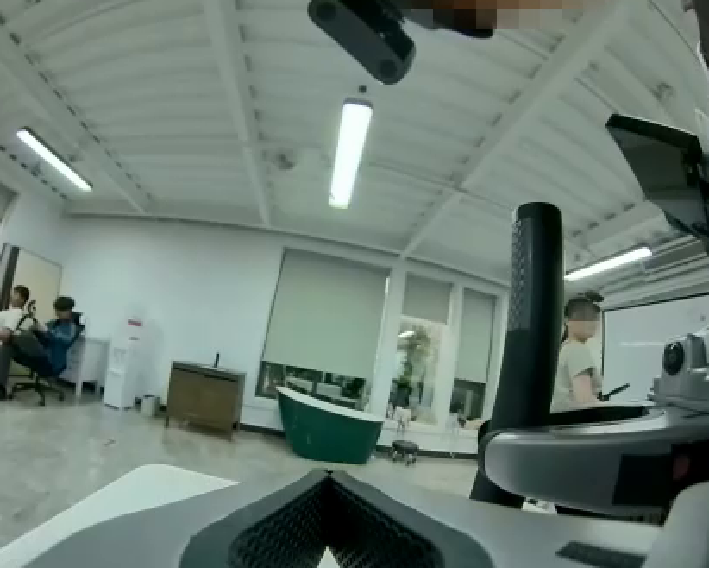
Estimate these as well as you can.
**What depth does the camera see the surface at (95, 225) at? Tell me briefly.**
The surface at (95, 225) sits about 2.99 m away.

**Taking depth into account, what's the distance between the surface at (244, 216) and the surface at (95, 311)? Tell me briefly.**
Roughly 2.51 m.

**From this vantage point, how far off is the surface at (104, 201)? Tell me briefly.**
I'd estimate 3.01 m.

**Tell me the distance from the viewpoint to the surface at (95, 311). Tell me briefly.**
2.64 m, roughly.

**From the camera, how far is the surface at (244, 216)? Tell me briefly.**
Somewhere near 3.39 m.

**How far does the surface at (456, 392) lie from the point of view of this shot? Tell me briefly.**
3.57 m from the camera.

